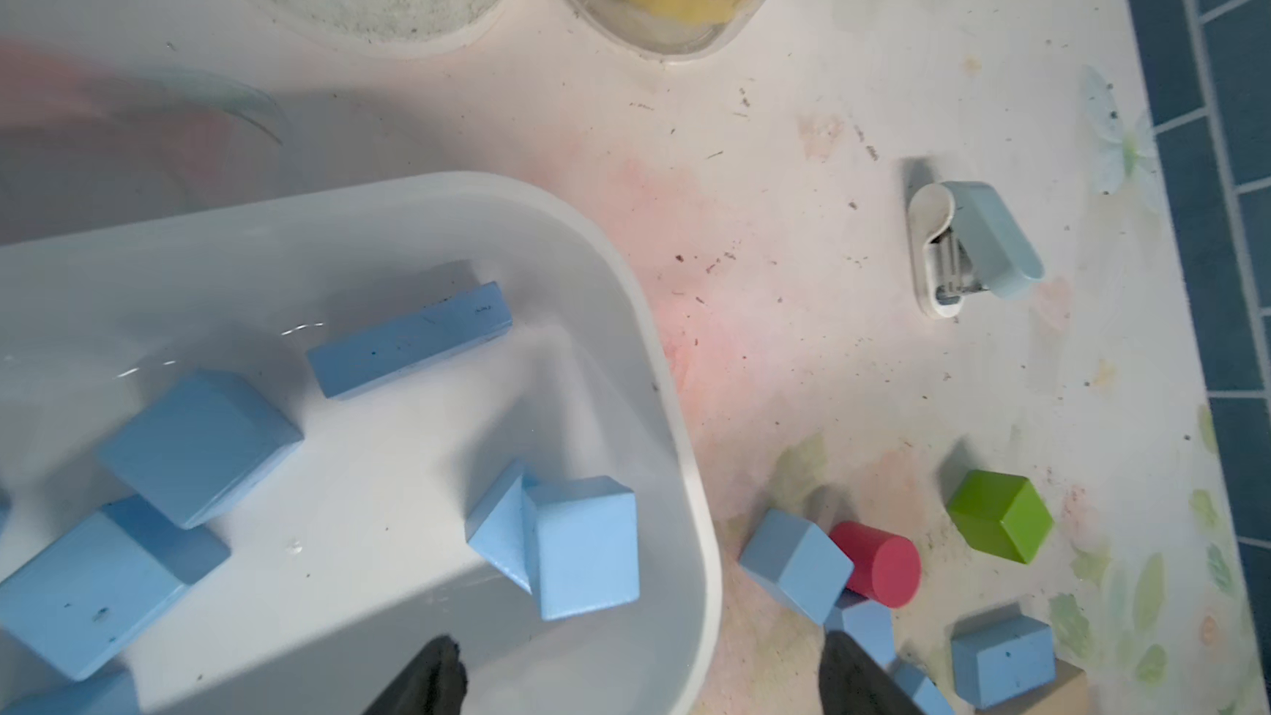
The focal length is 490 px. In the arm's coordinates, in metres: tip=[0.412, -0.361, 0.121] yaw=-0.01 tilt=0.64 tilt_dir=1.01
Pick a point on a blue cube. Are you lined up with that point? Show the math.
Blue cube: at (85, 596)
Where the gripper would land if it went straight down: (572, 557)
Error right in the picture: about -0.118 m
Error up in the picture: about -0.002 m
Picture right, in the arm's axes = (cos(yaw), sin(yaw)) = (cos(-0.01), sin(-0.01)) = (1.000, -0.010)
Picture up, in the arm's axes = (-sin(yaw), cos(yaw)) = (0.010, 1.000)
Move = error right * picture right + error up * picture up = -0.118 * (1.000, -0.010) + (-0.002) * (0.010, 1.000) = (-0.118, -0.001) m
Goal = tip + move = (0.412, -0.361) + (-0.118, -0.001) = (0.294, -0.362) m
Length of the move = sqrt((-0.118)^2 + (-0.001)^2) = 0.118 m
Lined up (within 0.02 m)? 0.118 >= 0.02, so no
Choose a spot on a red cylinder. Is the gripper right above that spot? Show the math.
Red cylinder: at (885, 557)
Where the gripper would land if it went straight down: (572, 557)
Error right in the picture: about 0.145 m
Error up in the picture: about -0.023 m
Picture right, in the arm's axes = (cos(yaw), sin(yaw)) = (cos(-0.01), sin(-0.01)) = (1.000, -0.010)
Picture up, in the arm's axes = (-sin(yaw), cos(yaw)) = (0.010, 1.000)
Move = error right * picture right + error up * picture up = 0.145 * (1.000, -0.010) + (-0.023) * (0.010, 1.000) = (0.145, -0.024) m
Goal = tip + move = (0.412, -0.361) + (0.145, -0.024) = (0.557, -0.385) m
Length of the move = sqrt(0.145^2 + (-0.024)^2) = 0.147 m
Lined up (within 0.02 m)? 0.147 >= 0.02, so no
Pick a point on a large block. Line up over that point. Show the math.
Large block: at (471, 319)
Where the gripper would land if it went straight down: (572, 557)
Error right in the picture: about -0.028 m
Error up in the picture: about 0.068 m
Picture right, in the arm's axes = (cos(yaw), sin(yaw)) = (cos(-0.01), sin(-0.01)) = (1.000, -0.010)
Picture up, in the arm's axes = (-sin(yaw), cos(yaw)) = (0.010, 1.000)
Move = error right * picture right + error up * picture up = -0.028 * (1.000, -0.010) + 0.068 * (0.010, 1.000) = (-0.027, 0.068) m
Goal = tip + move = (0.412, -0.361) + (-0.027, 0.068) = (0.385, -0.293) m
Length of the move = sqrt((-0.027)^2 + 0.068^2) = 0.073 m
Lined up before the move (within 0.02 m)? 0.073 >= 0.02, so no
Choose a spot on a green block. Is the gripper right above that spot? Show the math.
Green block: at (998, 510)
Where the gripper would land if it went straight down: (572, 557)
Error right in the picture: about 0.224 m
Error up in the picture: about -0.012 m (measured in the arm's xy plane; from this camera angle, the point appears above the landing spot)
Picture right, in the arm's axes = (cos(yaw), sin(yaw)) = (cos(-0.01), sin(-0.01)) = (1.000, -0.010)
Picture up, in the arm's axes = (-sin(yaw), cos(yaw)) = (0.010, 1.000)
Move = error right * picture right + error up * picture up = 0.224 * (1.000, -0.010) + (-0.012) * (0.010, 1.000) = (0.224, -0.014) m
Goal = tip + move = (0.412, -0.361) + (0.224, -0.014) = (0.636, -0.375) m
Length of the move = sqrt(0.224^2 + (-0.014)^2) = 0.224 m
Lined up (within 0.02 m)? 0.224 >= 0.02, so no
